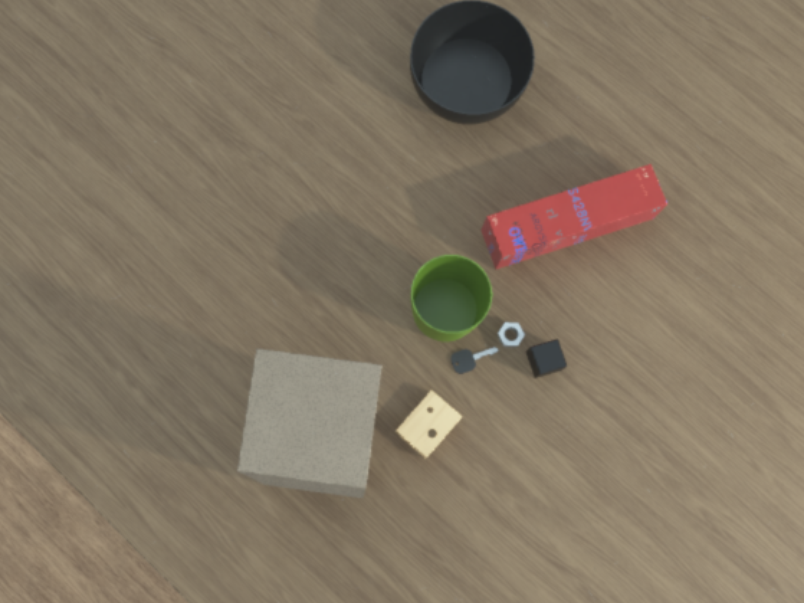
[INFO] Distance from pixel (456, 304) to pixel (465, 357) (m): 0.062
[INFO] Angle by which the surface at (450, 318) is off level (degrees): 0
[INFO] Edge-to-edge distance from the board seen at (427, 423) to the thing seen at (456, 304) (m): 0.057
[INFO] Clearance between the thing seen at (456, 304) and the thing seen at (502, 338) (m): 0.027
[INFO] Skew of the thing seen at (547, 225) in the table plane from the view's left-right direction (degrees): 19
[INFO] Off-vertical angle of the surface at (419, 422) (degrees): 90
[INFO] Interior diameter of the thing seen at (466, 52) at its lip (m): 0.138
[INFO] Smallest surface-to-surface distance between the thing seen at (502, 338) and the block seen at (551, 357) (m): 0.011
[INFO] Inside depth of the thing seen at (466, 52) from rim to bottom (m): 0.057
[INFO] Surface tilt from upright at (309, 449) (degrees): 90
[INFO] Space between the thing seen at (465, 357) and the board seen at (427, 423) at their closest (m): 0.036
